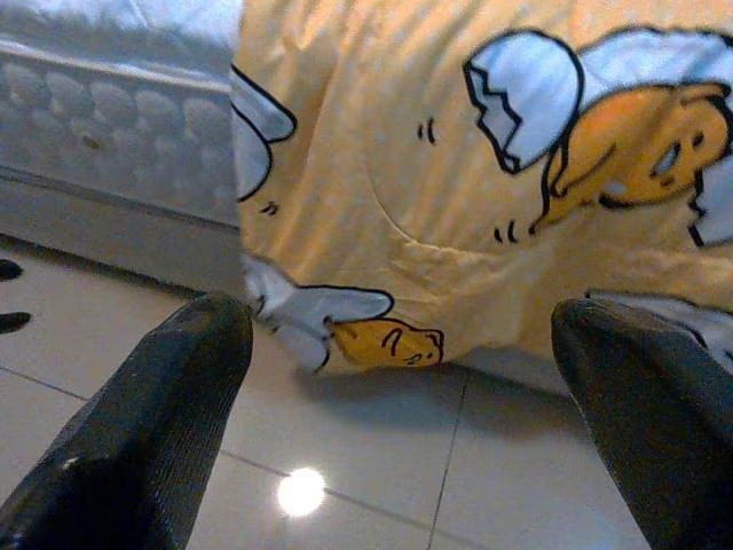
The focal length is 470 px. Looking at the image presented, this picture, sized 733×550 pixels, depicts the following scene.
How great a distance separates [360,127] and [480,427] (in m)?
0.557

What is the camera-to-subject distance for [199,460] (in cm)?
7.4

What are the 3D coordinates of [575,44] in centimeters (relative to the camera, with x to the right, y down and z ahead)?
(17.7, -19.3, 38.8)

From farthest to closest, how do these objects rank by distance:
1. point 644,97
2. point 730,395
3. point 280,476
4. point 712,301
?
point 280,476
point 712,301
point 644,97
point 730,395

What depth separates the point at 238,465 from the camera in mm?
762

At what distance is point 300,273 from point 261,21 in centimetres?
29.1

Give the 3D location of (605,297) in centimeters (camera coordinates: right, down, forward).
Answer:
(25.9, 2.6, 50.0)

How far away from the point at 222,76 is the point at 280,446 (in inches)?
22.59

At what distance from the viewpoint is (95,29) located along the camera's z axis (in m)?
0.539

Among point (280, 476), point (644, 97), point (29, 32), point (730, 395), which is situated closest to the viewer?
point (730, 395)

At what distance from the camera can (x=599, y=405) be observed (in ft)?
0.285

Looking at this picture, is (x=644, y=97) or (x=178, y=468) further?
(x=644, y=97)

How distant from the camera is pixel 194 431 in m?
0.071

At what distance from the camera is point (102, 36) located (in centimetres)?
54.2

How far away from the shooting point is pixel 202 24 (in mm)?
501

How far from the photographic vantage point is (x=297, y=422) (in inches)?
31.46

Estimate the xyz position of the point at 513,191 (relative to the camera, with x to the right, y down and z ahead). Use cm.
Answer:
(13.9, -7.6, 43.5)

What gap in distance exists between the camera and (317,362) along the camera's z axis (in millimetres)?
690

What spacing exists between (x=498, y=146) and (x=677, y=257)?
0.659 feet

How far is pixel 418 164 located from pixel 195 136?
0.302m

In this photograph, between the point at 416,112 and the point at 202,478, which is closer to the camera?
the point at 202,478

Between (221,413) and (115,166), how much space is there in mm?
730

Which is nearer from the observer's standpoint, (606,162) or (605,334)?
(605,334)
